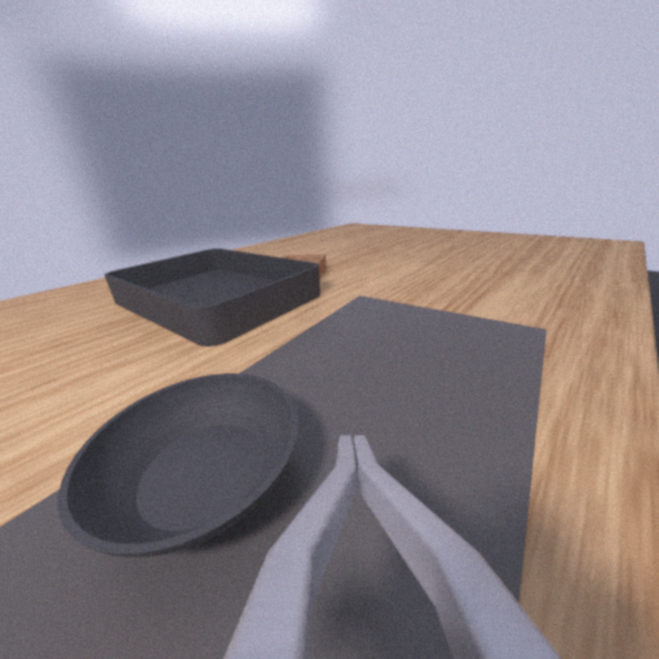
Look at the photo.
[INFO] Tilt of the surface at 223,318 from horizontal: 90°
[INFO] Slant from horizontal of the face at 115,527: 48°
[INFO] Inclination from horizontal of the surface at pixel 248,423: 40°
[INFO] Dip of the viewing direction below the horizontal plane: 27°
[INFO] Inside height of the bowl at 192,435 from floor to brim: 31 mm
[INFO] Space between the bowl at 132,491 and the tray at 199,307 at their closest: 126 mm
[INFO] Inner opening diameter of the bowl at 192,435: 126 mm
